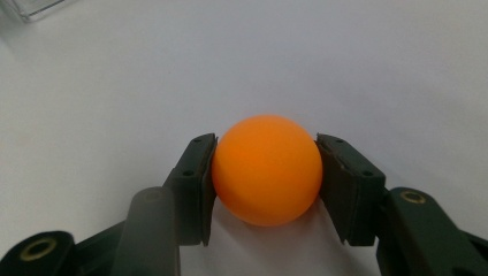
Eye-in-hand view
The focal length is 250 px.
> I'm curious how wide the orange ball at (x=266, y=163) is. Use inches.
1.3 inches
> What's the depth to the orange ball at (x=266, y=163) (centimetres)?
7.1 centimetres
